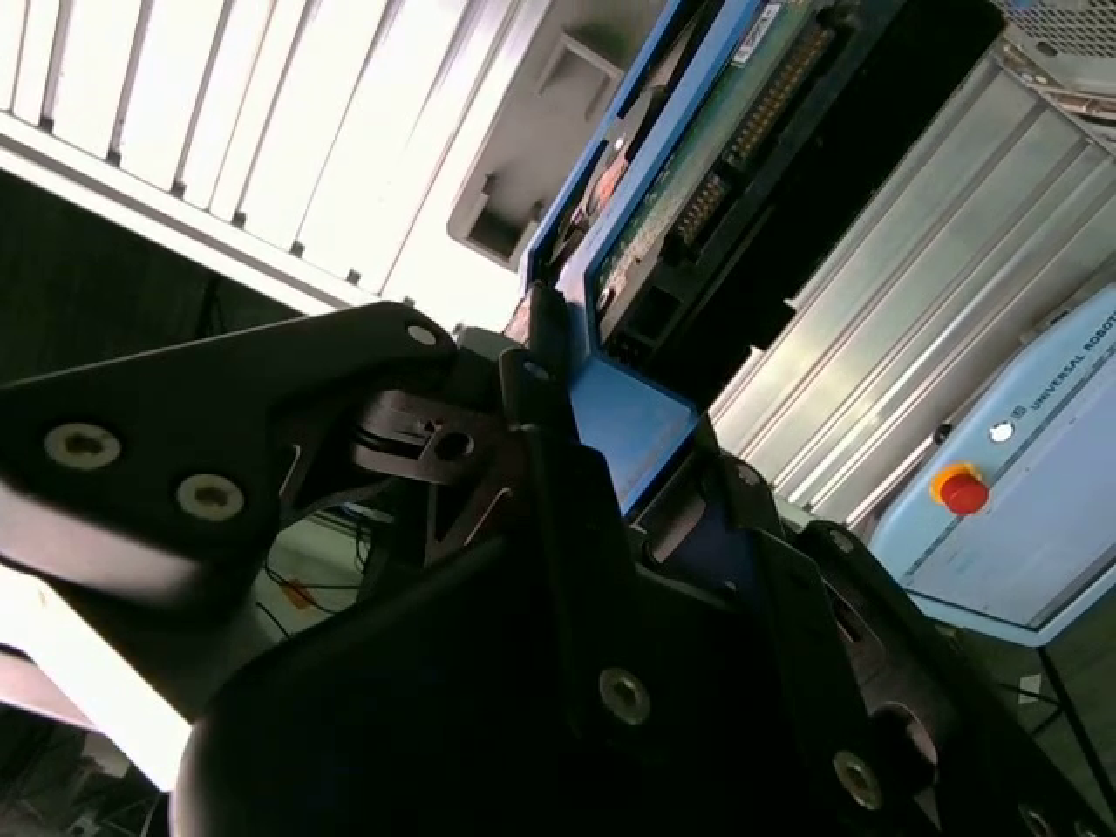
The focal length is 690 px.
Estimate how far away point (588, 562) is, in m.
0.079
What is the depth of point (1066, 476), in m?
0.509
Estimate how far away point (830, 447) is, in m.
0.534
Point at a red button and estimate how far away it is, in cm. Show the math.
Pixel: (963, 492)
Endpoints: (948, 479), (979, 510)
Span in the image = √((979 − 948)² + (510 − 479)²) = 44 px
Actual span ≈ 3.1 cm
Depth = focal length × actual span / span in the image = 690 × 3.1 / 44 = 48.6 cm
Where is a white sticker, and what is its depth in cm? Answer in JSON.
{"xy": [745, 53], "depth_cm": 12.9}
